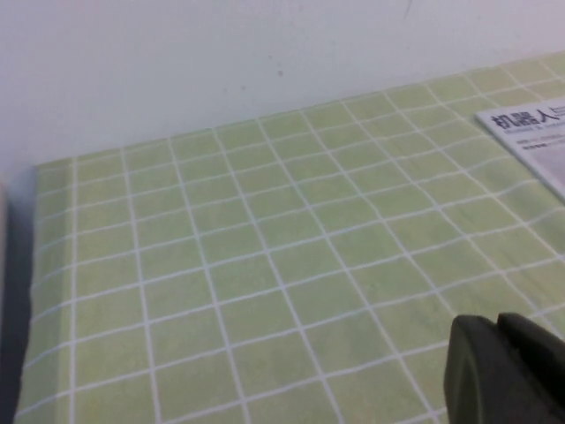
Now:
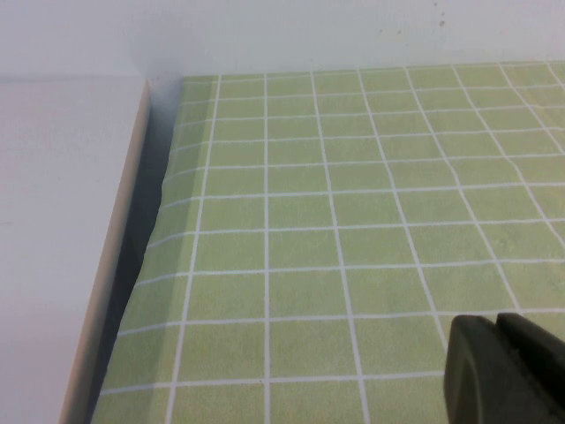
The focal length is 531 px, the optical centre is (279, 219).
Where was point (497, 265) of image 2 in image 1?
[371, 312]
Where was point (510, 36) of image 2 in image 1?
[347, 75]
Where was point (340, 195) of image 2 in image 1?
[216, 267]
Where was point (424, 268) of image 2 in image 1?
[306, 330]
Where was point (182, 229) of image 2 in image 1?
[57, 341]
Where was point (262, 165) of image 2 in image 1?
[133, 250]
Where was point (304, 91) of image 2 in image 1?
[164, 159]
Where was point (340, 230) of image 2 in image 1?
[221, 307]
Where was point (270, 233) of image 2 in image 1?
[151, 325]
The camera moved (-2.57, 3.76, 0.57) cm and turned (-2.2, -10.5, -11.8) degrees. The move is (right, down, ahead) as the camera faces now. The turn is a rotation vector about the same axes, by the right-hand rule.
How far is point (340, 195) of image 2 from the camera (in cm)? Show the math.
Match in image 1: (216, 267)
Lens distortion: small
Without the rotation = (216, 267) rotated by (2.2, 10.5, 11.8) degrees = (307, 243)
Disparity in y = 243 - 195 = 48 px
Pixels from centre = 243 - 219 = 24 px
Depth = (focal length · move down - pixels from centre · move ahead) / disparity = (531 · 3.76 - 24 · 0.57) / 48 = (1996.56 - 13.68) / 48 = 1982.88 / 48 = 41.3 cm
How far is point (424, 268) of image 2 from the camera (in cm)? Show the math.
Match in image 1: (306, 330)
Lens distortion: small
Without the rotation = (306, 330) rotated by (2.2, 10.5, 11.8) degrees = (382, 325)
Disparity in y = 325 - 268 = 57 px
Pixels from centre = 325 - 219 = 106 px
Depth = (focal length · move down - pixels from centre · move ahead) / disparity = (531 · 3.76 - 106 · 0.57) / 57 = (1996.56 - 60.42) / 57 = 1936.14 / 57 = 34.0 cm
